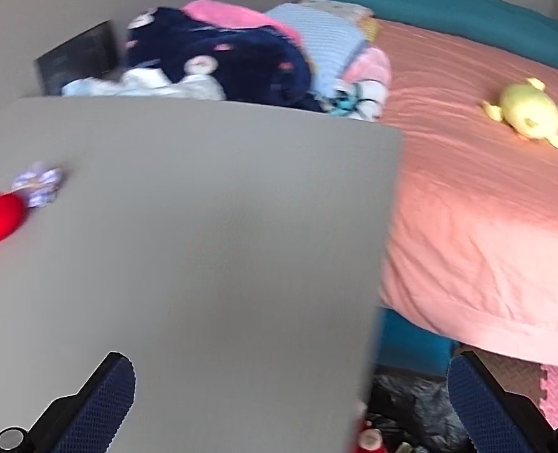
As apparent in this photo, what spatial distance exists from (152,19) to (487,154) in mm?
751

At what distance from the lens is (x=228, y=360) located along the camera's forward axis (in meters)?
0.175

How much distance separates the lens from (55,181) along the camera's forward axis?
266mm

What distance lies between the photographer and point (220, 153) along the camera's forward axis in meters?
0.294

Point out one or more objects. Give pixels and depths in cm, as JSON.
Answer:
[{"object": "grey tabletop", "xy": [179, 248], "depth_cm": 22.6}, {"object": "crumpled purple-white wrapper", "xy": [42, 182], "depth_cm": 26.0}]

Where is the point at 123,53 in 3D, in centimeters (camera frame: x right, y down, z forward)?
(-28.1, -31.8, 60.6)

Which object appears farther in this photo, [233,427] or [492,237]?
[492,237]

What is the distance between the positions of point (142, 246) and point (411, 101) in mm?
912

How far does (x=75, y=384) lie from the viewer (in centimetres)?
16.4

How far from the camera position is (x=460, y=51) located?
4.377ft

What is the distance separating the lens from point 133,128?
1.080ft

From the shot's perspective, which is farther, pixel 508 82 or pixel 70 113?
pixel 508 82

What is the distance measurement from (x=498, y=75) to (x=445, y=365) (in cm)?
104.7

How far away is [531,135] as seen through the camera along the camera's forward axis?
84.3 centimetres

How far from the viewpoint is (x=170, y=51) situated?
535 mm

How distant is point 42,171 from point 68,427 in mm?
261

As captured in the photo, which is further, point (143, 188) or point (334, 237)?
point (143, 188)

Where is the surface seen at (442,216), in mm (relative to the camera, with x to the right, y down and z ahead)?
(319, -24, 704)
